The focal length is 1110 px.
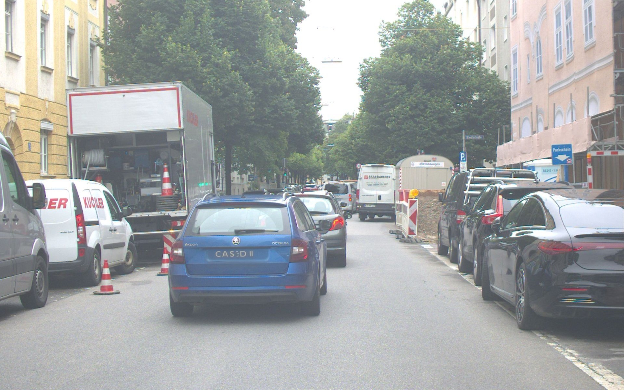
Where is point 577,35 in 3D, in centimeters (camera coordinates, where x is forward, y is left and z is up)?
(3751, -901, 519)

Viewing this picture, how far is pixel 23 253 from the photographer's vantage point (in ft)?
44.1

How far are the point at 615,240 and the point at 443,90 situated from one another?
153 ft

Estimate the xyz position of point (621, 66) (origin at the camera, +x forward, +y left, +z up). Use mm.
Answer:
(31539, -8837, 3513)

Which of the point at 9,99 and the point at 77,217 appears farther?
the point at 9,99

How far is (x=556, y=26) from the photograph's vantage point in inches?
1635

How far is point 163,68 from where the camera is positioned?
41543mm

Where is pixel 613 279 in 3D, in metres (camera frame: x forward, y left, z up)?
(10.85, -2.96, -0.85)

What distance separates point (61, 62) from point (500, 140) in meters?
26.2

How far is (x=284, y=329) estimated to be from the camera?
11.9 meters

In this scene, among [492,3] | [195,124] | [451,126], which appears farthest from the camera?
[492,3]

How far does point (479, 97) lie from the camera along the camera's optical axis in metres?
57.5

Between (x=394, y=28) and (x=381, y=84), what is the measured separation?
4.28m

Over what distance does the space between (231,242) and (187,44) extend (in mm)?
30013

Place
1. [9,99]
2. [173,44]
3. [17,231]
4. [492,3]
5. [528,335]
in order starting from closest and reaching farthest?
[528,335] → [17,231] → [9,99] → [173,44] → [492,3]

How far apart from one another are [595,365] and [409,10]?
172 ft

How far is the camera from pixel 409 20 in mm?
60785

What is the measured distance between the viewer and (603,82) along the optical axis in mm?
33947

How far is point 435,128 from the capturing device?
55733 millimetres

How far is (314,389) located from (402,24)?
5325 centimetres

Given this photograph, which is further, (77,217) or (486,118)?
(486,118)

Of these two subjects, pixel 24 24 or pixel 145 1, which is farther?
pixel 145 1

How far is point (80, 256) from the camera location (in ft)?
58.3
